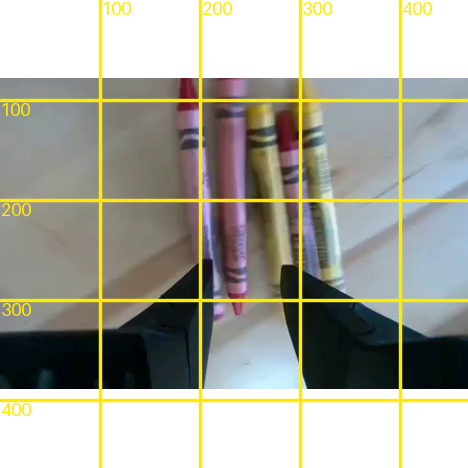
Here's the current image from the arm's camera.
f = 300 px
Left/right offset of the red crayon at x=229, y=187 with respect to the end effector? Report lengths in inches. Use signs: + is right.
-0.4
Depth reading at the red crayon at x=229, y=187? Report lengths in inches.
4.1
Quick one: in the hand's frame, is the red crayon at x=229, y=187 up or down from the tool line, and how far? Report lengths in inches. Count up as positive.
1.2
